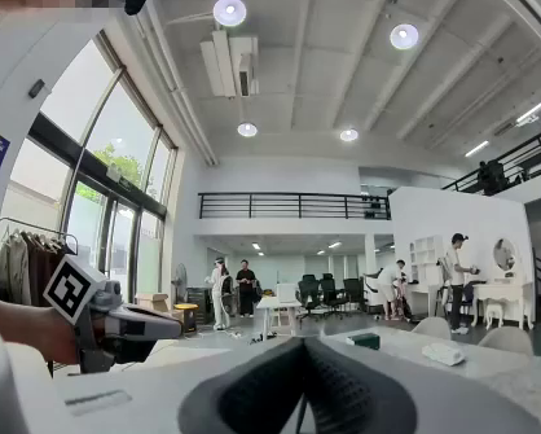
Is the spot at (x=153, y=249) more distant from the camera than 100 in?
Yes
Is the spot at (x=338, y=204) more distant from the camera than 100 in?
Yes
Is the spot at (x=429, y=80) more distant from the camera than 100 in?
Yes
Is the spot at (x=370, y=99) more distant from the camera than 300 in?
No
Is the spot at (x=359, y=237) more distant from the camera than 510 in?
No
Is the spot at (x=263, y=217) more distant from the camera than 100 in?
Yes
